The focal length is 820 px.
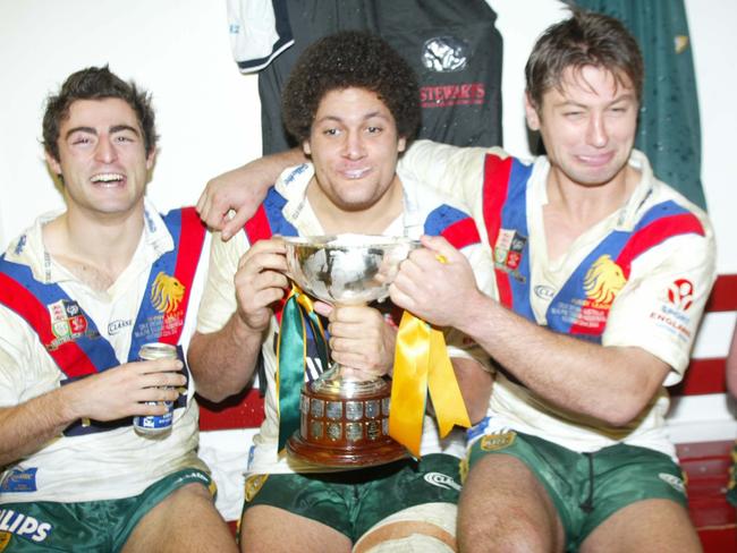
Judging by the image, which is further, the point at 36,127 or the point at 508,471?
the point at 36,127

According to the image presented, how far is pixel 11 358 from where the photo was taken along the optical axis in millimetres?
2369

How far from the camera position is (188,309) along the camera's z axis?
2.64 m

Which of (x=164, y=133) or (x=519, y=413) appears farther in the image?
(x=164, y=133)

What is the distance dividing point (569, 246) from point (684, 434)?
1404 mm

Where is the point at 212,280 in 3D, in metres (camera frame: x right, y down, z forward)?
(-0.48, 0.01, 2.54)

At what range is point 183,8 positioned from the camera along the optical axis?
3.15 metres

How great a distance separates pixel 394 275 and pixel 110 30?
69.5 inches

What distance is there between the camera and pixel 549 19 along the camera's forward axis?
325 centimetres

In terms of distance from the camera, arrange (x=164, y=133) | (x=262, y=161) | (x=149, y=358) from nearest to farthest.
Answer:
1. (x=149, y=358)
2. (x=262, y=161)
3. (x=164, y=133)

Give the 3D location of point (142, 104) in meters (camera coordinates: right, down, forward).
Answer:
(-0.77, -0.58, 2.79)

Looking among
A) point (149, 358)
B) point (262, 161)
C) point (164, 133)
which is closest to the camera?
point (149, 358)

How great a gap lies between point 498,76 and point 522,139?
324 millimetres

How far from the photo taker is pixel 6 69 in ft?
10.2

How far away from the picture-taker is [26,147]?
3.15 meters

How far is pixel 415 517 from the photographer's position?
2.21 m

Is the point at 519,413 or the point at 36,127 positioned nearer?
the point at 519,413

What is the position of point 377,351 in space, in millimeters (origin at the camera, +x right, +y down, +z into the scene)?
(22, 191, 2090)

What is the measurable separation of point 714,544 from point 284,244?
1786 mm

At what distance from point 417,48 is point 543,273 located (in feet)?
3.56

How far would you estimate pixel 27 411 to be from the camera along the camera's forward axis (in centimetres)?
228

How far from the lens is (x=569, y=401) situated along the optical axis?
215cm

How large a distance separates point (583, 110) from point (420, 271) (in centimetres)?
77
